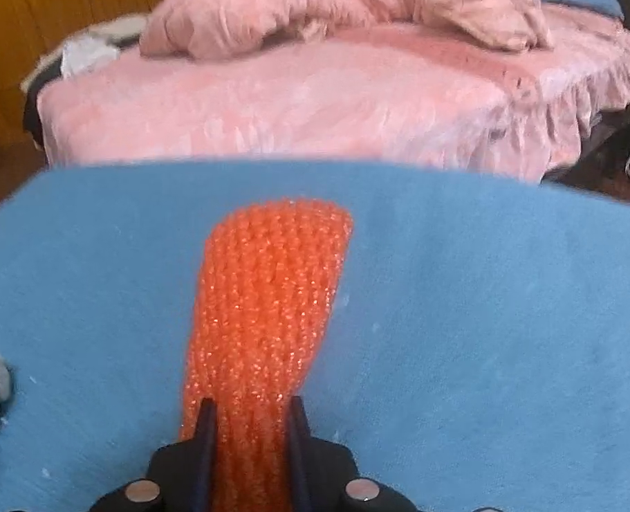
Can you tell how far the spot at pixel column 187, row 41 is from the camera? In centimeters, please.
About 85.1 cm.
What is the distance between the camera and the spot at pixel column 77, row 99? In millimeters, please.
About 835 mm.
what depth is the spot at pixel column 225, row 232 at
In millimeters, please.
About 169 mm.
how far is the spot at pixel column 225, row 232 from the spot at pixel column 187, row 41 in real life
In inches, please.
About 34.3 in.
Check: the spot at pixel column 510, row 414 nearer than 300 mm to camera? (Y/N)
Y.
